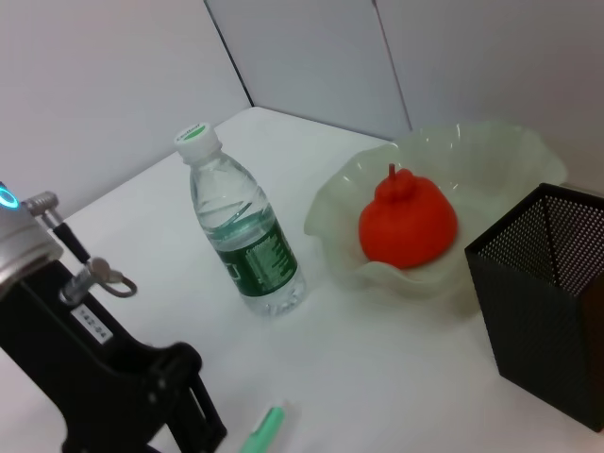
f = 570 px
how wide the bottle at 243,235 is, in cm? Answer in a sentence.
For the bottle at 243,235, the width is 5.7 cm.
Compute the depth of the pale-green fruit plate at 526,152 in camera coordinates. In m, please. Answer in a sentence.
From the lens, the pale-green fruit plate at 526,152 is about 0.483 m away.
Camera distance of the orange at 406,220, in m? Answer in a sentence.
Looking through the camera, the orange at 406,220 is about 0.469 m away.
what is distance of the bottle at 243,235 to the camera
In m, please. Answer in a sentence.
The camera is separated from the bottle at 243,235 by 0.457 m.
